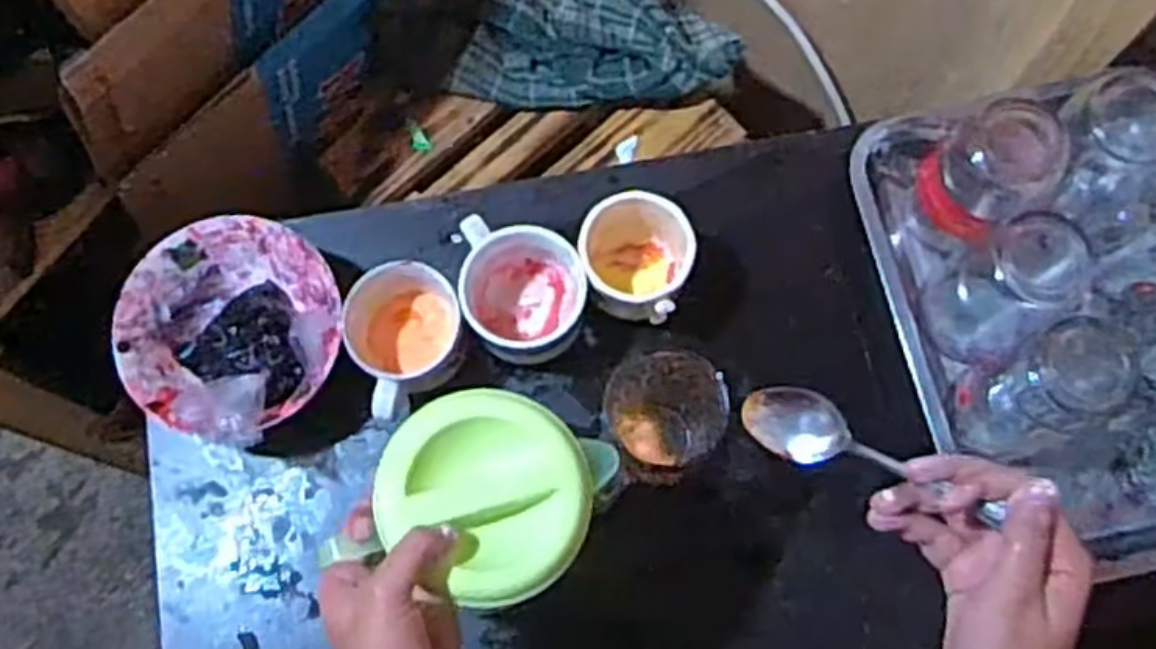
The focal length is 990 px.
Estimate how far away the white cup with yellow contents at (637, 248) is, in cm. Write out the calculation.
Endpoints: (637, 189), (637, 321)
Actual span ≈ 9.4 cm
Apparent span = 321 − 189 = 132 px
Distance from the camera = focal length × actual span ÷ apparent span = 990 × 9.4 ÷ 132 = 70.5 cm
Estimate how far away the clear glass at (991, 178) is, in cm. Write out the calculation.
Endpoints: (924, 217), (1060, 122)
Actual span ≈ 11.3 cm
Apparent span = √((1060 − 924)² + (217 − 122)²) = 166 px
Distance from the camera = focal length × actual span ÷ apparent span = 990 × 11.3 ÷ 166 = 67.4 cm
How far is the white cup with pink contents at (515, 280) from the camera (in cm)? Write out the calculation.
Endpoints: (522, 224), (522, 364)
Actual span ≈ 9.9 cm
Apparent span = 364 − 224 = 140 px
Distance from the camera = focal length × actual span ÷ apparent span = 990 × 9.9 ÷ 140 = 70.0 cm
